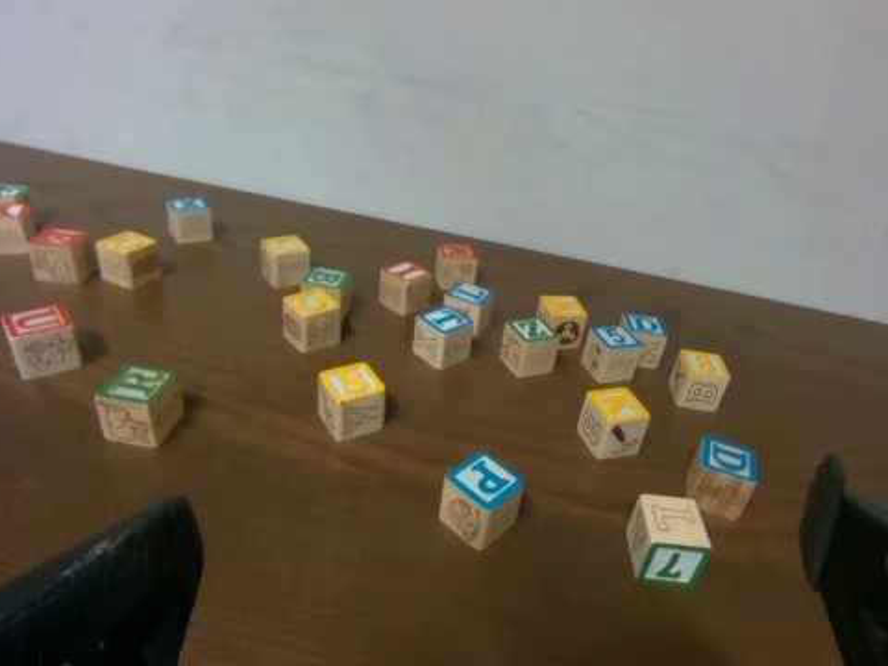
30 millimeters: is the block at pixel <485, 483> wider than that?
Yes.
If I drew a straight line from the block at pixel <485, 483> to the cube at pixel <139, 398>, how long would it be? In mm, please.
About 183 millimeters.
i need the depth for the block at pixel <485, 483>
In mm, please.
About 297 millimeters.
